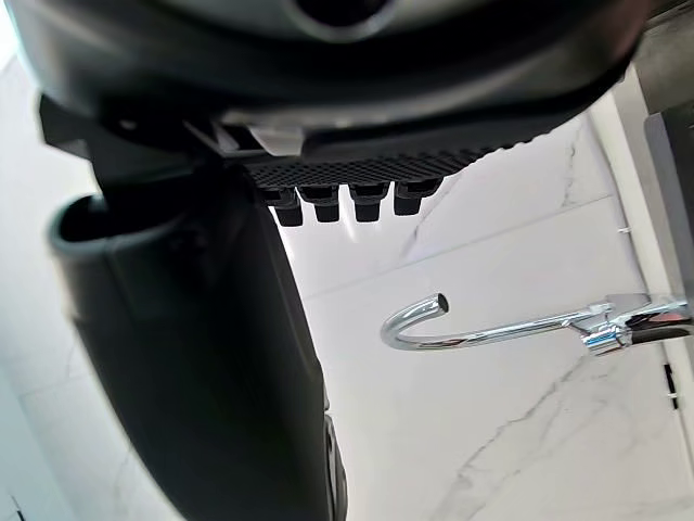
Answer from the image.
Estimate the real-world distance between the point at <464, 498> and the point at <457, 331>. Tell me briefly.
Roughly 0.341 meters.
For this image, determine the depth of the tap at <493, 333>. Tell me briefly.
Its depth is about 0.459 meters.
depth check: the point at <464, 498> vs the point at <268, 170>, which is farther
Tell me briefly.
The point at <464, 498> is further.
